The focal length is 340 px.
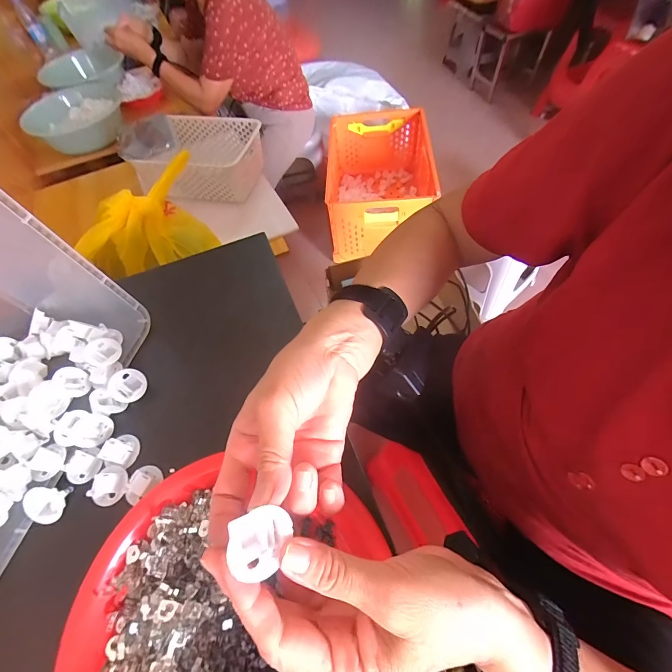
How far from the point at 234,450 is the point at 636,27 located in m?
2.008

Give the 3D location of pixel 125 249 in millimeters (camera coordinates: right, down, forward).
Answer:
(-413, -170, 659)

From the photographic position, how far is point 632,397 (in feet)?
0.702

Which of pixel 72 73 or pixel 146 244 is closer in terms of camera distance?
pixel 146 244

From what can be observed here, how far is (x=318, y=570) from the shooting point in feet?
0.538

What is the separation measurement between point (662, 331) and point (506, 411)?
174 mm

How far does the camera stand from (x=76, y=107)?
3.585 feet

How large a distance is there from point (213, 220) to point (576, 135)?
2.717 feet

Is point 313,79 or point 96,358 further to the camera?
point 313,79

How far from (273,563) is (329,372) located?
107mm

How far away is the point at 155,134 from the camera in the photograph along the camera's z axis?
0.887 m

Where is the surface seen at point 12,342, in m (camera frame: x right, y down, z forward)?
(-0.359, 0.008, 0.373)

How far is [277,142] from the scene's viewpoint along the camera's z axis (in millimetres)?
1366

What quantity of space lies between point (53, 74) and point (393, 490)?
5.982 feet

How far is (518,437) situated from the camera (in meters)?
0.326

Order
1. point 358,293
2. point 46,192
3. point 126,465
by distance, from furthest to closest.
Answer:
point 46,192, point 126,465, point 358,293

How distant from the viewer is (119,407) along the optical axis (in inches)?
13.11

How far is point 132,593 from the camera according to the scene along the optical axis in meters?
0.246

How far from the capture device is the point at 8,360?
1.196 ft

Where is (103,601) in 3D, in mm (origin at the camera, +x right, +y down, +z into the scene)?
(-174, 199, 251)

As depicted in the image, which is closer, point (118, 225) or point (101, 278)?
point (101, 278)

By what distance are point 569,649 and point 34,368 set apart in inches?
19.70

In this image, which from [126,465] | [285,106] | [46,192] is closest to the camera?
[126,465]
